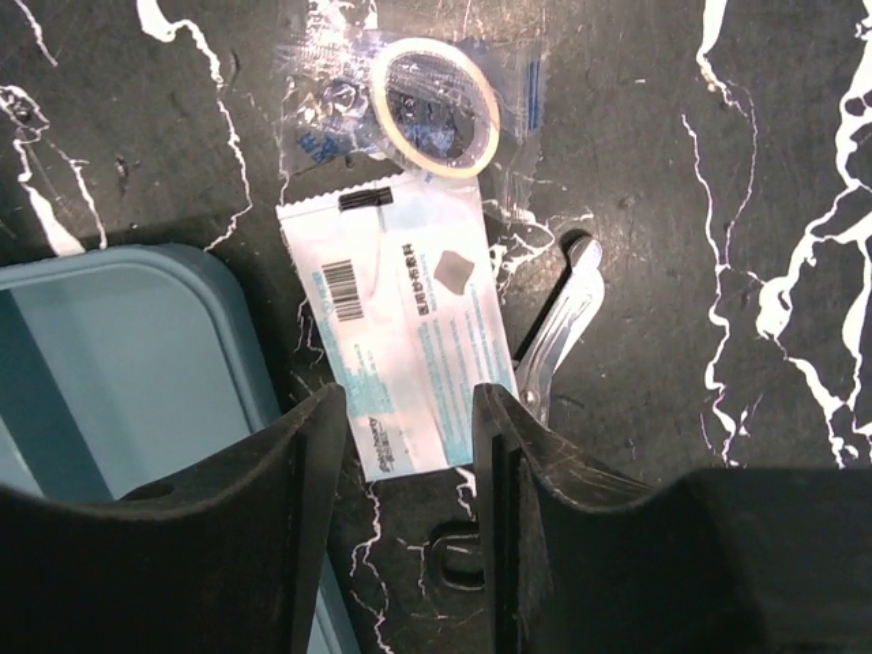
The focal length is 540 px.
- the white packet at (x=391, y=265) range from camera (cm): 16.1
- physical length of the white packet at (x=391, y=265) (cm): 9.8
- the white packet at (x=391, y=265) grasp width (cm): 5.7
